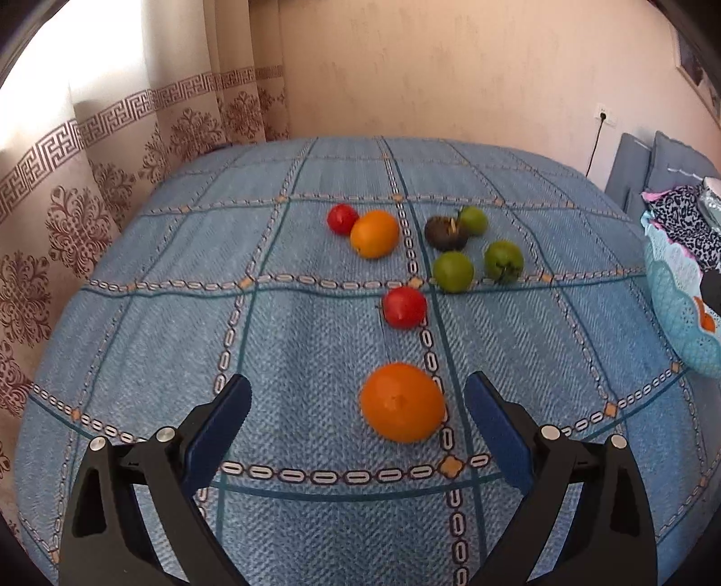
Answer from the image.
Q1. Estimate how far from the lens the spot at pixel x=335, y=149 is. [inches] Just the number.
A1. 15.5

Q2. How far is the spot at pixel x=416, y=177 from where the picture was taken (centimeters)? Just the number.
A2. 32.0

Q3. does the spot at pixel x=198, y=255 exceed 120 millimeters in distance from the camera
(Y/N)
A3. Y.

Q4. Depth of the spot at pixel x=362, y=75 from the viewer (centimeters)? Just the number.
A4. 81.8

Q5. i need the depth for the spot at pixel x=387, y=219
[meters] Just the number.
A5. 0.208

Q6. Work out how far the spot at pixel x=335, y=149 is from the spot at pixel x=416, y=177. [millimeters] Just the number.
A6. 154

